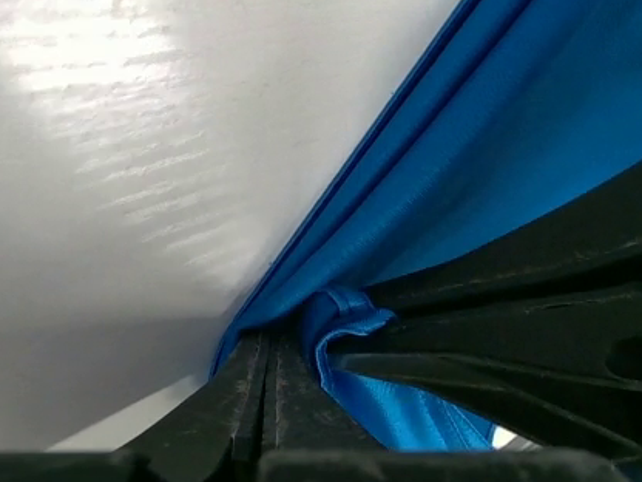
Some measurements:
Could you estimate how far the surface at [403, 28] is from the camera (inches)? 5.1in
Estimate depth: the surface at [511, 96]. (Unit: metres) 0.152m
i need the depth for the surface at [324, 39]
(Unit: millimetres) 117mm
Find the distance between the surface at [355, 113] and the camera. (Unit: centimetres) 13.3cm
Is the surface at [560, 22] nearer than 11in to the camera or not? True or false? true
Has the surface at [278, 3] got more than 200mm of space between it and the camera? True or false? false
